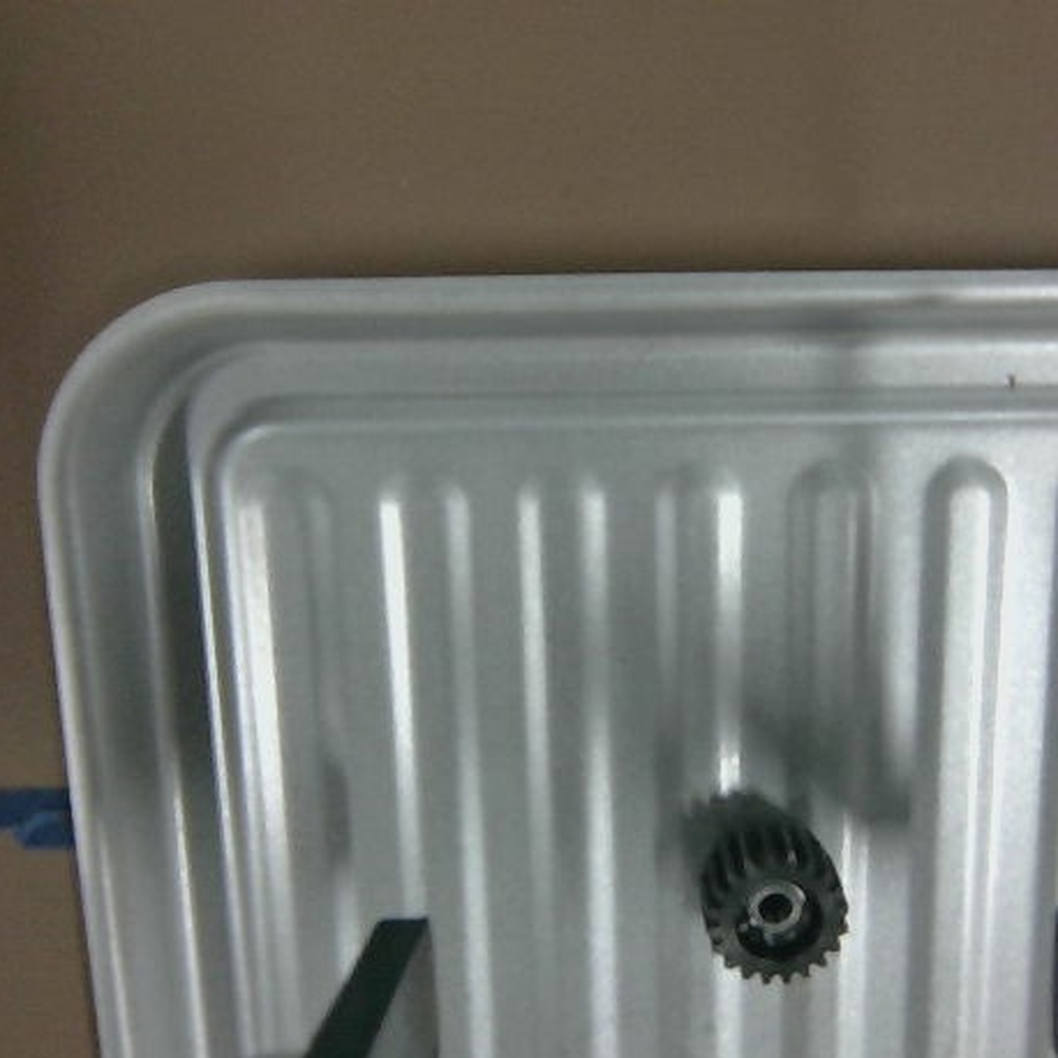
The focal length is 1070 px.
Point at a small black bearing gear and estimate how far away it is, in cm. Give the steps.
Pixel: (775, 902)
Endpoints: (745, 820), (796, 973)
Apparent size = sqrt((796 - 745)^2 + (973 - 820)^2) = 161 px
Actual size ≈ 2.3 cm
Depth = focal length * actual size / apparent size = 1070 * 2.3 / 161 = 15.3 cm
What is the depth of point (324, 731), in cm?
16.5
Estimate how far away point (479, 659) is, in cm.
16.4
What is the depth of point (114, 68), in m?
0.149
